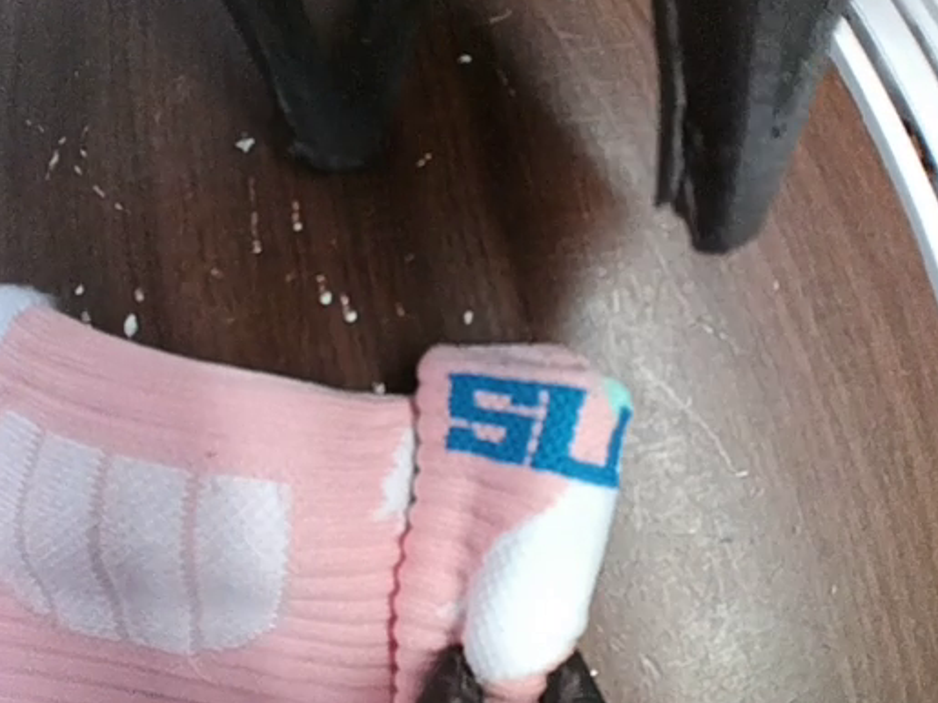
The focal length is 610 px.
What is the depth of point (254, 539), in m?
0.085
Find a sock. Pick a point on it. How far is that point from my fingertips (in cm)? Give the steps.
Where the fingertips would meet: pixel (511, 676), depth ~ 9.3 cm
Sock: pixel (521, 430), depth ~ 8.6 cm
Forward = object depth - fingertip depth = 8.6 - 9.3 = -0.7 cm
Right of the fingertips ~ 0.1 cm
Down from the fingertips ~ -4.3 cm
Straight-line distance = sqrt(forward**2 + right**2 + down**2) = sqrt((-0.7)**2 + 0.1**2 + (-4.3)**2) = 4.4 cm
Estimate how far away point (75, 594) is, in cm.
8.0
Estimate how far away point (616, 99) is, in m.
0.130
